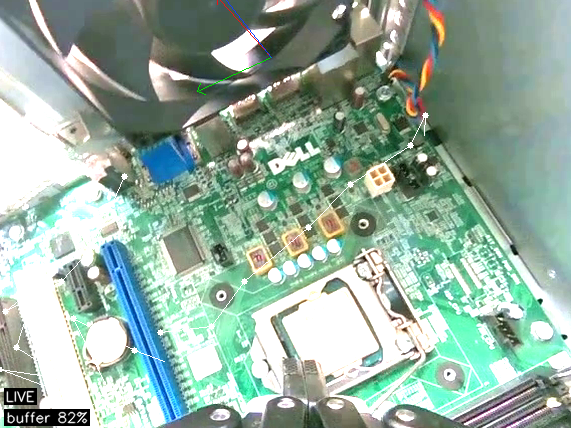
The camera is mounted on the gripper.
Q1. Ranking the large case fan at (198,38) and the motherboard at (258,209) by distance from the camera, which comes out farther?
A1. the motherboard

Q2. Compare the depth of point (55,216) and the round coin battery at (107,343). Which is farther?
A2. point (55,216)

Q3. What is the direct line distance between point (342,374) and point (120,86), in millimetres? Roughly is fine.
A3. 141 mm

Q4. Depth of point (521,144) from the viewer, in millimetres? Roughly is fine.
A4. 153 mm

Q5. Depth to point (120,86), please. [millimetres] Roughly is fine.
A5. 132 mm

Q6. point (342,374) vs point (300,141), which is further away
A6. point (300,141)

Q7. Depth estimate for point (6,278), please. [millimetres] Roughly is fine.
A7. 200 mm

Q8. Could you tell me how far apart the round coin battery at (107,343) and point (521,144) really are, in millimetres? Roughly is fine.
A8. 194 mm

